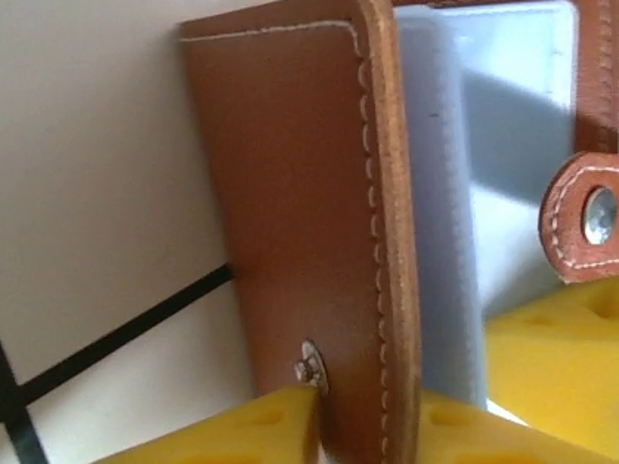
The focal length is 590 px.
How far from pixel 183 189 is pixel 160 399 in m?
0.042

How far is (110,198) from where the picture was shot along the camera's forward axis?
4.20 inches

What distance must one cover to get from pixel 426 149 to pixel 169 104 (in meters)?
0.060

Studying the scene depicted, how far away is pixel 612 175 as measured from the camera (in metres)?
0.100

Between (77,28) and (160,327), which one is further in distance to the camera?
(160,327)

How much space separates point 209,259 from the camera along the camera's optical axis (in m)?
0.126

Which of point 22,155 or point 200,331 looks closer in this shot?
point 22,155

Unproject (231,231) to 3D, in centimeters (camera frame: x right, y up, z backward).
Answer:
(-1.6, 0.0, -12.2)

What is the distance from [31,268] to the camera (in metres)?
0.097

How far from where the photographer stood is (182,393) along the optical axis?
0.409ft

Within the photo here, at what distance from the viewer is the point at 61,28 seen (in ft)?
0.315

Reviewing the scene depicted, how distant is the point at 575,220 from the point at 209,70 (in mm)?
70

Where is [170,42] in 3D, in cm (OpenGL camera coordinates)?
(-2.7, 3.7, -11.2)

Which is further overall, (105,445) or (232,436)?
(105,445)

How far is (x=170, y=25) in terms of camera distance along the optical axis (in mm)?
112

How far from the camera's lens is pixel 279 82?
0.082m

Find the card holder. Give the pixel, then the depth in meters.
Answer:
(293, 198), 0.088 meters

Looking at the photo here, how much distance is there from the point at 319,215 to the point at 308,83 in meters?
0.018
